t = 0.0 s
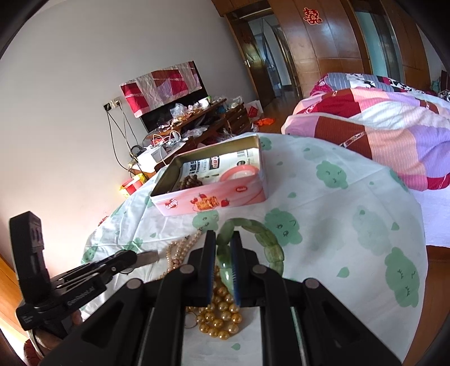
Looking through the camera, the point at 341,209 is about 7 in away.
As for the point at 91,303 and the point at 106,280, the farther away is the point at 91,303.
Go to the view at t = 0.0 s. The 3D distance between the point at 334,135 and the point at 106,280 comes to 23 in.
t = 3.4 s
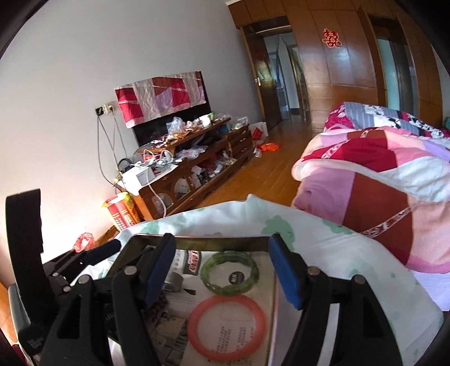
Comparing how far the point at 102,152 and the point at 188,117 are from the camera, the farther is the point at 188,117.
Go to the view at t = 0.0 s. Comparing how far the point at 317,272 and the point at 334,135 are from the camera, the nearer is the point at 317,272.
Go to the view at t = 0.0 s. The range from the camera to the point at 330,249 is 6 in.
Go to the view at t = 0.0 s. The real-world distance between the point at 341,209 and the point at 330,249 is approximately 2 in.
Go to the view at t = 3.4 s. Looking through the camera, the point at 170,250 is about 4 in away.
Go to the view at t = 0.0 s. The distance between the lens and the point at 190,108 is 57 in.
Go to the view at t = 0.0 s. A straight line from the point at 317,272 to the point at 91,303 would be 13 in long.
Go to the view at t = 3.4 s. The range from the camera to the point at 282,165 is 68 in.
